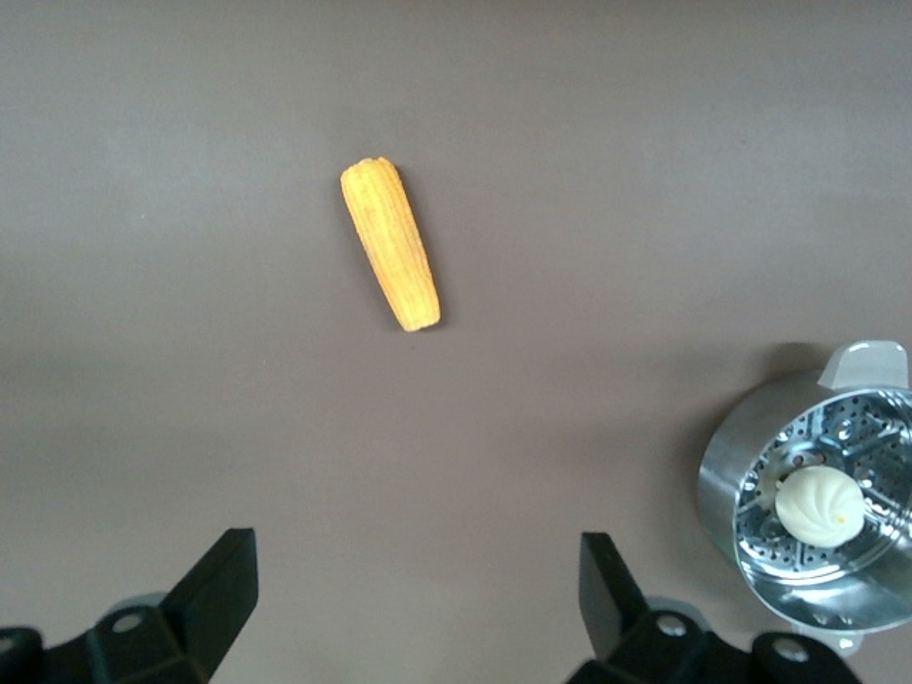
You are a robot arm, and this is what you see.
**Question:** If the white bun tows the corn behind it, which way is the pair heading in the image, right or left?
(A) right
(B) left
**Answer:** A

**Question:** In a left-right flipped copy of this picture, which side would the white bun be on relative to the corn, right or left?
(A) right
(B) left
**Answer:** B

